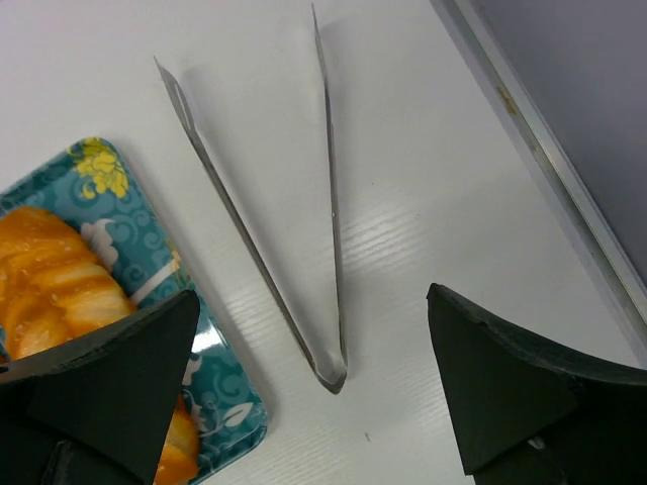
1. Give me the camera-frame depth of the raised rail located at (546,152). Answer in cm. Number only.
30
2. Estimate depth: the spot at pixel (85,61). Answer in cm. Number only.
33
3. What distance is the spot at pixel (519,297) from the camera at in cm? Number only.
29
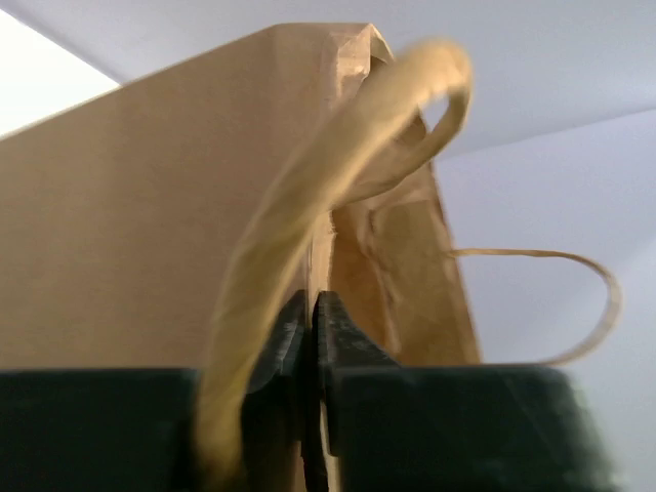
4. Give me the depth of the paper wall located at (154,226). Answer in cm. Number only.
17
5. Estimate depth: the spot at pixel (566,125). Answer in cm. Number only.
82
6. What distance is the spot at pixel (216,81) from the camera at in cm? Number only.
18
